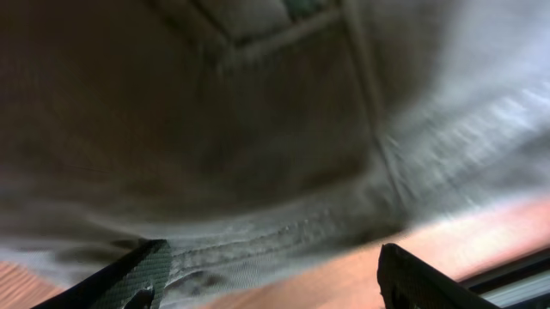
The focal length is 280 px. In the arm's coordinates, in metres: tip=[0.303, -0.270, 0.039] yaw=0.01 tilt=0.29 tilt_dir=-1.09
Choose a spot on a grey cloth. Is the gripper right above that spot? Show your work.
Grey cloth: at (262, 131)
Going straight down, the gripper lands at: (262, 169)
Offset right in the image ≈ 0.001 m
Offset up in the image ≈ 0.020 m
Image right, in the arm's axes = (cos(yaw), sin(yaw)) = (cos(0.01), sin(0.01)) = (1.000, 0.010)
Image up, in the arm's axes = (-sin(yaw), cos(yaw)) = (-0.010, 1.000)
Move = offset right × image right + offset up × image up = 0.001 × (1.000, 0.010) + 0.020 × (-0.010, 1.000) = (0.001, 0.020) m
New position = tip + move = (0.303, -0.270) + (0.001, 0.020) = (0.304, -0.250) m
Length of the move = √(0.001² + 0.020²) = 0.02002 m
Lined up (within 0.02 m)? 0.02002 ≥ 0.02, so no
